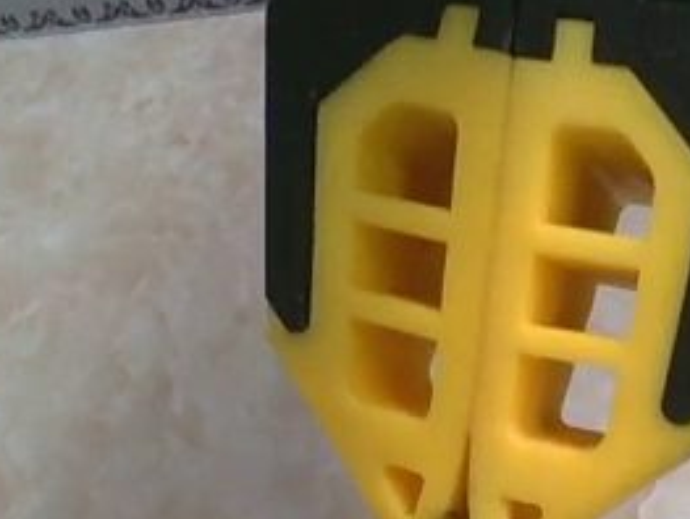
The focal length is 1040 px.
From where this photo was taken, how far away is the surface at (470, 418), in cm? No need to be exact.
The surface at (470, 418) sits about 11 centimetres away.

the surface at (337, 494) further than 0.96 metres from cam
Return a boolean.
False

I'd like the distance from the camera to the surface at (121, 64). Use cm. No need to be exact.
Roughly 69 centimetres from the viewpoint.

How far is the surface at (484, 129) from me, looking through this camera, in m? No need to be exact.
Looks like 0.10 metres.

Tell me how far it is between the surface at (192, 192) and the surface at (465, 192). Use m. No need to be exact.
approx 0.50 metres

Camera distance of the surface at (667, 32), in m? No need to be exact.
Around 0.09 metres.

